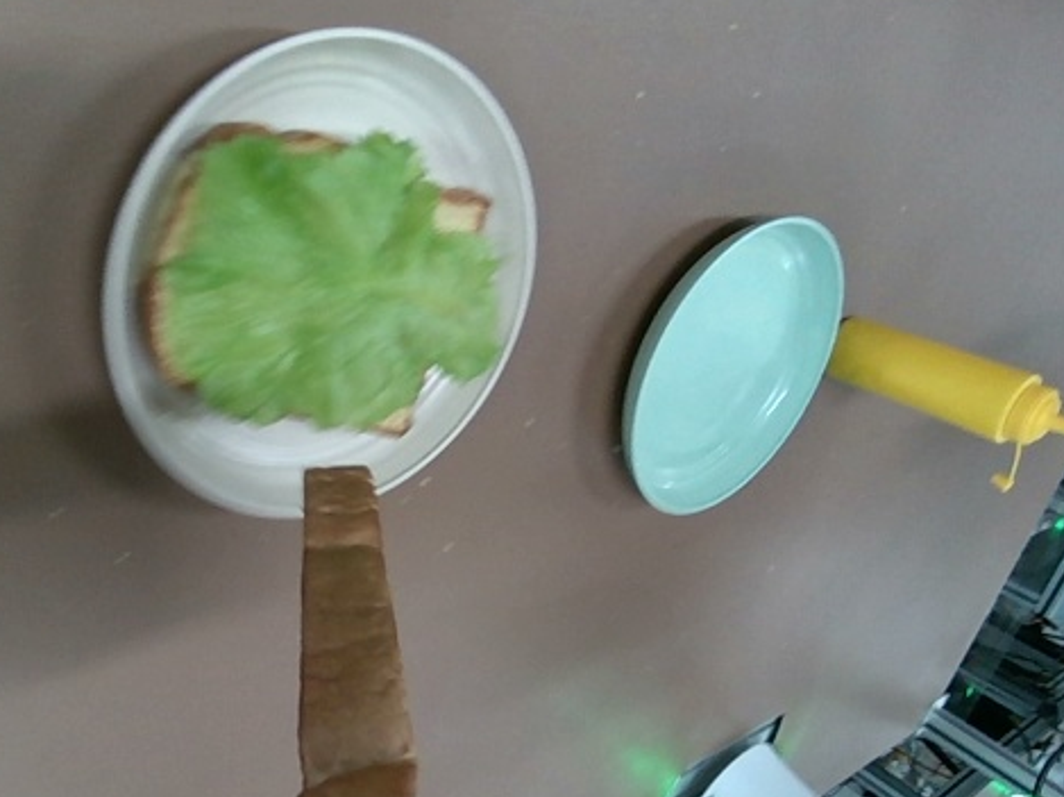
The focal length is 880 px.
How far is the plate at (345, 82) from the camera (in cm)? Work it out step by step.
Actual size ~ 20.3 cm
Opposite edges: (207, 495), (431, 46)
Apparent size = sqrt((431 - 207)**2 + (495 - 46)**2) = 502 px
Distance = focal length * actual size / apparent size = 880 * 20.3 / 502 = 35.6 cm
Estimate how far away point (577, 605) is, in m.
0.640
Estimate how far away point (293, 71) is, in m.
0.325
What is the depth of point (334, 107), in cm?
34.7
